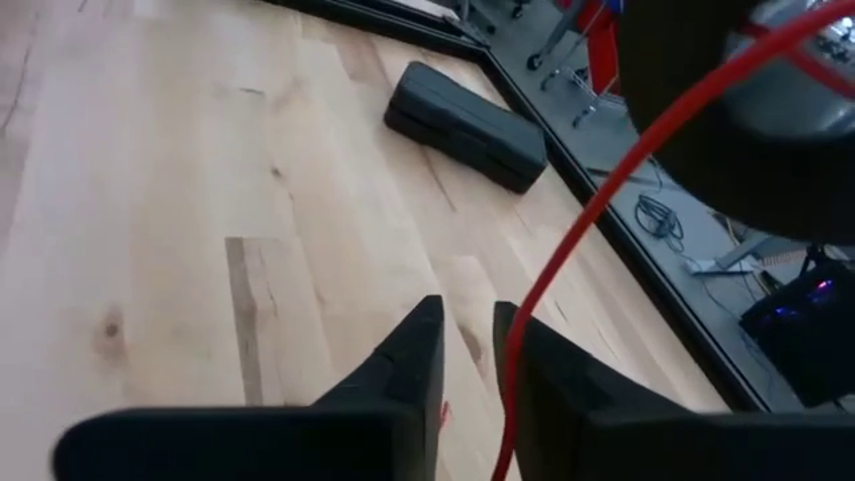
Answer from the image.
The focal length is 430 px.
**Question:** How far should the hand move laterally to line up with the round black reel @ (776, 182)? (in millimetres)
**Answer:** right 74 mm

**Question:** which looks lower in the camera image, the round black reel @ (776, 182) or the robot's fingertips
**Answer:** the robot's fingertips

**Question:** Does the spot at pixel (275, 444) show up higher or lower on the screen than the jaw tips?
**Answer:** lower

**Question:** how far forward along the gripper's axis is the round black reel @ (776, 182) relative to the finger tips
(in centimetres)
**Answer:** approx. 0.7 cm

